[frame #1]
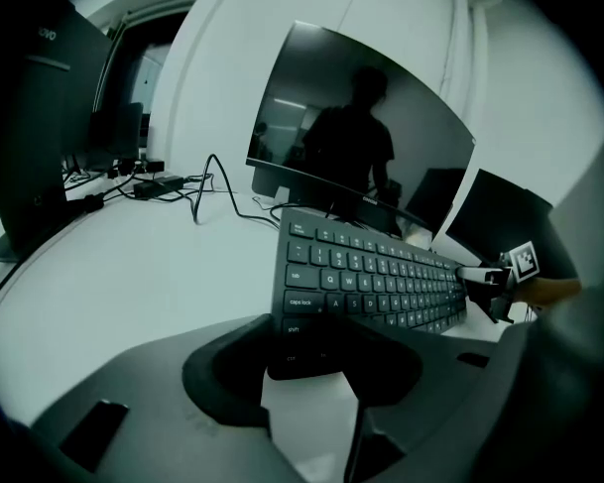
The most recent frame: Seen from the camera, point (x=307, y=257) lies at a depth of 4 in.
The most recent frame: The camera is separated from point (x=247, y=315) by 5 in.
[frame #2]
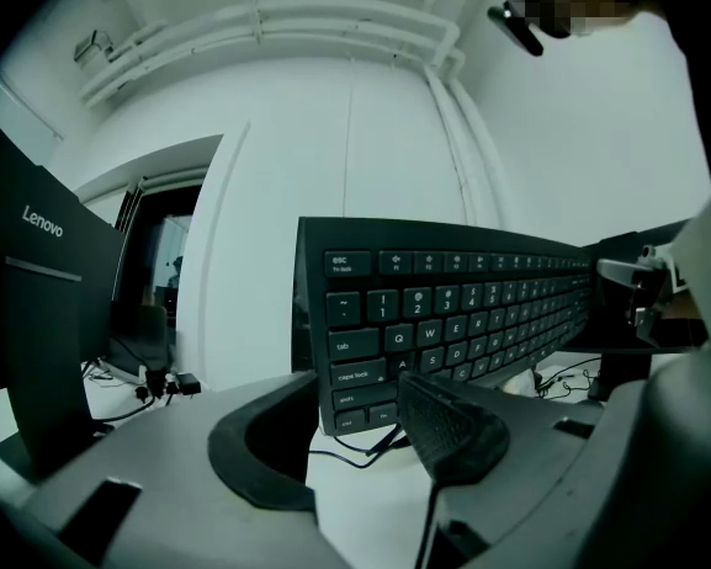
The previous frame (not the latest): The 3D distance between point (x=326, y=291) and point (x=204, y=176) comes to 10 in.
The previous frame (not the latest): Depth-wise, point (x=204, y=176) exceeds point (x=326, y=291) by 5 in.
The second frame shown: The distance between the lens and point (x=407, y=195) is 27 in.
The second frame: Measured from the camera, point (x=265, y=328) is 21 in away.
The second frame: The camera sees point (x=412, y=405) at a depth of 3 in.
